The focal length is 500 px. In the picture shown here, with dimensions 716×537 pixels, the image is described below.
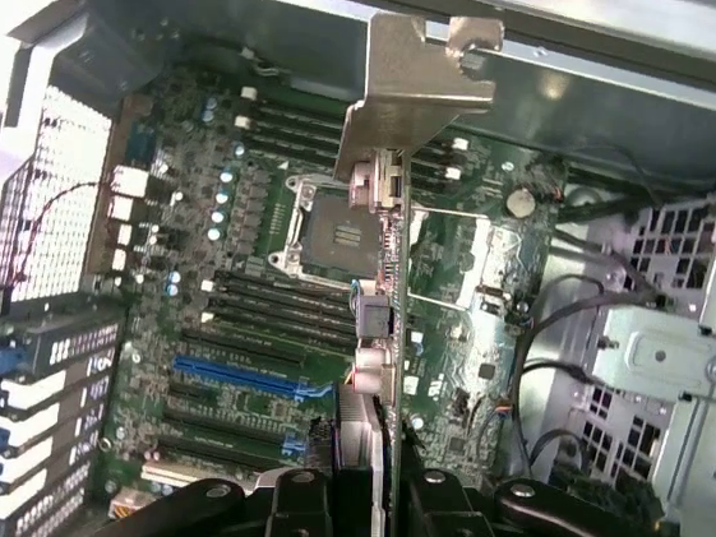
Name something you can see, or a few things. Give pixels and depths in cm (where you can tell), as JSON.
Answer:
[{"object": "green motherboard", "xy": [188, 322], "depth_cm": 35.8}, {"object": "gpu", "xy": [380, 296]}, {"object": "empty CPU socket", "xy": [342, 231], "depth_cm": 35.8}]

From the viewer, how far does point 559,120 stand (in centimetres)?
29.1

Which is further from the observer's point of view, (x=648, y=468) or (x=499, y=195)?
(x=499, y=195)

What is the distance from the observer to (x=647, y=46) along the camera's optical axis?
8.43 inches

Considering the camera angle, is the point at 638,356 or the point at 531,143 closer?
the point at 638,356

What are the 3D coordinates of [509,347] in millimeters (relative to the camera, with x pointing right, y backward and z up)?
(110, -366, -58)

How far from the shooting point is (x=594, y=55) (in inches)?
8.42

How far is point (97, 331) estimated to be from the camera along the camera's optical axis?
313 mm

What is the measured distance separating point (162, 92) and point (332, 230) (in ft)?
0.51

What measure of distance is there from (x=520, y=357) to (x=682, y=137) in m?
0.17

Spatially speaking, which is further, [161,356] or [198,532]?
[161,356]

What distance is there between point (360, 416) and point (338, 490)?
0.02 meters

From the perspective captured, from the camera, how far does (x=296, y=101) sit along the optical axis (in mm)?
356

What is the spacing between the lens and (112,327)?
33.5 centimetres

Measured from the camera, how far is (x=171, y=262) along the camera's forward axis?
0.36 metres

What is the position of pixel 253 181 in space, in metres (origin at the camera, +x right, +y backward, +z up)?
(-0.074, -0.356, 0.061)

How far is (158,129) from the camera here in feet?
1.16
